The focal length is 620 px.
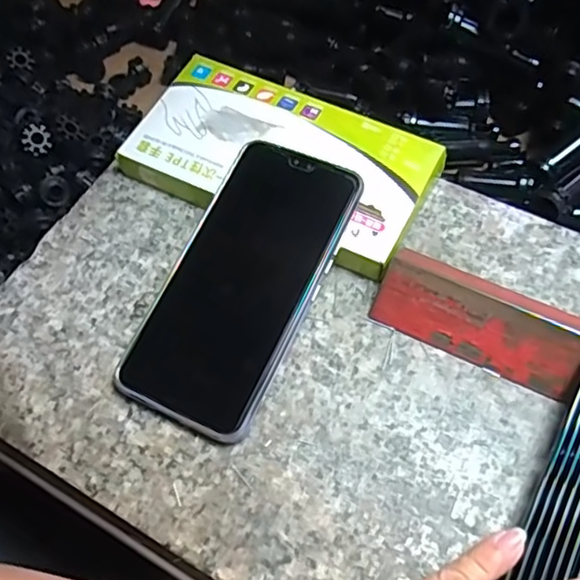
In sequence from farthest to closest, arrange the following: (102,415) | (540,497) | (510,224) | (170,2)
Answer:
1. (170,2)
2. (510,224)
3. (102,415)
4. (540,497)

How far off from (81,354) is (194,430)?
7.8 cm

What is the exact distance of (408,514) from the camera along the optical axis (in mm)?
284

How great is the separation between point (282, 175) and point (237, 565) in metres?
0.20

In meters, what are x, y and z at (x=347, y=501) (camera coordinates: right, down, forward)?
(0.027, 0.099, 0.287)

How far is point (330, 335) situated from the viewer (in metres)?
0.33

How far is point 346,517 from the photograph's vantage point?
0.931 feet

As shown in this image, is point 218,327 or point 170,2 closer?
point 218,327

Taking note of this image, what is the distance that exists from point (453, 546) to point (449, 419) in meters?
0.06

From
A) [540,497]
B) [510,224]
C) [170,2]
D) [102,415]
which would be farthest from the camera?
[170,2]

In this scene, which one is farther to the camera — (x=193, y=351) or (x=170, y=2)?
(x=170, y=2)

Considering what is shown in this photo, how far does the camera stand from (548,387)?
30.7 centimetres

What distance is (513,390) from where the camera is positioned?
31.1 centimetres

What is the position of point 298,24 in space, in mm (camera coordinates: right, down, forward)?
(6, -190, 442)

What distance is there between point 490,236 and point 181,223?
0.18m

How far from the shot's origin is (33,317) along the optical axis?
1.120ft

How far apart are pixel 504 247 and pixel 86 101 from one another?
30.4cm

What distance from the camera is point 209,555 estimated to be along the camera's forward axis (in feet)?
0.91

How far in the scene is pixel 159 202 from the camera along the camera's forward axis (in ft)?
1.25

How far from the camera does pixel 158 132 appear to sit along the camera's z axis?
1.236 ft

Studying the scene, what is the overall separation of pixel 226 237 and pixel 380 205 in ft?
0.29

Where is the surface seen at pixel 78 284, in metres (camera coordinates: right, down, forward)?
(-0.120, -0.003, 0.351)

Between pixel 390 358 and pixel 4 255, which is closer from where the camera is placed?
pixel 390 358
